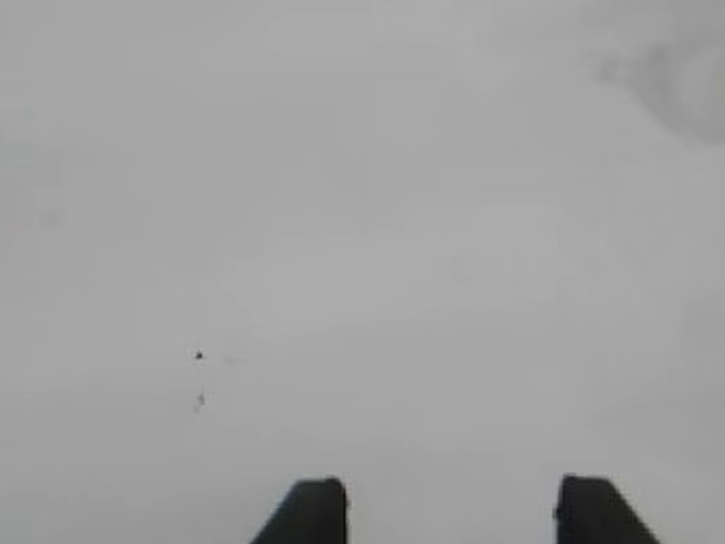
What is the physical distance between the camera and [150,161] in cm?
47.7

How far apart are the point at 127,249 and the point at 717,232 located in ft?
0.769

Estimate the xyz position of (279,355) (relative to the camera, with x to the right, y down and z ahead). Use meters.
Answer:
(-0.031, 0.031, 0.409)

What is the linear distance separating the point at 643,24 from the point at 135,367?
0.268 metres

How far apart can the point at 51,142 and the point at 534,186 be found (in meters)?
0.212

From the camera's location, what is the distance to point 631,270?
0.410m

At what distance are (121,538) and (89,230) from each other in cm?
13.9

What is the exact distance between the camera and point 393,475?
0.373 metres

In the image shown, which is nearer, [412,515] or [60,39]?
[412,515]

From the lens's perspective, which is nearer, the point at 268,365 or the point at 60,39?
the point at 268,365

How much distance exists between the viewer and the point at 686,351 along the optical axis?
1.265 feet

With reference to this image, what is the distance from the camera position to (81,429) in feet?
1.317

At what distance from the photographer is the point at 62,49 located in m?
0.528

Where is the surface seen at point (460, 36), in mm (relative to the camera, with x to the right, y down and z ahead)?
(45, -107, 499)

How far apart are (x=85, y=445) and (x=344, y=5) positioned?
0.795ft

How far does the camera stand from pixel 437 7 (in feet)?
1.684

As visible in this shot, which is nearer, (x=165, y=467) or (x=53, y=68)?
(x=165, y=467)

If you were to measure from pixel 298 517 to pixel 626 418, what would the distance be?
0.931 ft

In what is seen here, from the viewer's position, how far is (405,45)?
0.500 m

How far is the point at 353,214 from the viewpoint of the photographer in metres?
0.445

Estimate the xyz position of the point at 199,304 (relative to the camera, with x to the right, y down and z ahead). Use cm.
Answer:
(-6.3, 1.3, 42.8)
